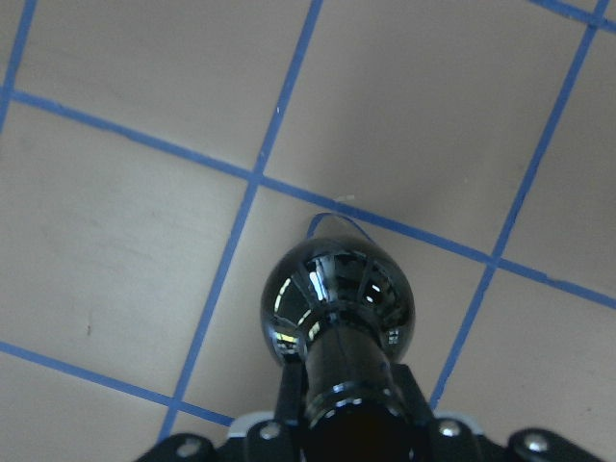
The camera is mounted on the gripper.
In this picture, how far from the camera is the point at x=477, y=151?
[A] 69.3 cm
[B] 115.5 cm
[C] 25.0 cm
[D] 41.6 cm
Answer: [D] 41.6 cm
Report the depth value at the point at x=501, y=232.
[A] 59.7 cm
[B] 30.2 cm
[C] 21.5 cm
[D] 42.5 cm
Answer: [D] 42.5 cm
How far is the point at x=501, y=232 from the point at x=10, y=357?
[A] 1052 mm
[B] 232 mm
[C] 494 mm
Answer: [C] 494 mm
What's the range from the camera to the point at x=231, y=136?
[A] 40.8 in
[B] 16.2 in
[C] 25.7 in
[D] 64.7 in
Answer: [B] 16.2 in
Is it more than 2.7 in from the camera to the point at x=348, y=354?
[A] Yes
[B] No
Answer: [A] Yes
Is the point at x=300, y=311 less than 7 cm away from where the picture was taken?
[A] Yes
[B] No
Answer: [B] No
